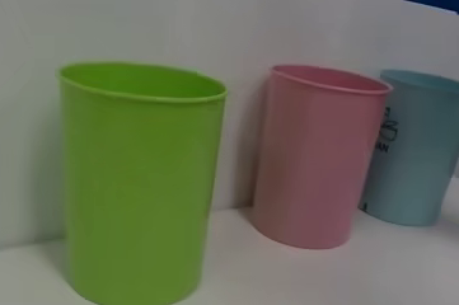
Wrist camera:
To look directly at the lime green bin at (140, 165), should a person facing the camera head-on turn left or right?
Right.
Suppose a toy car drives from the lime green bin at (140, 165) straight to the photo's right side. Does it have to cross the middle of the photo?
Yes.
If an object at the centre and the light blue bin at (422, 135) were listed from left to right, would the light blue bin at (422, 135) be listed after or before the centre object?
After.
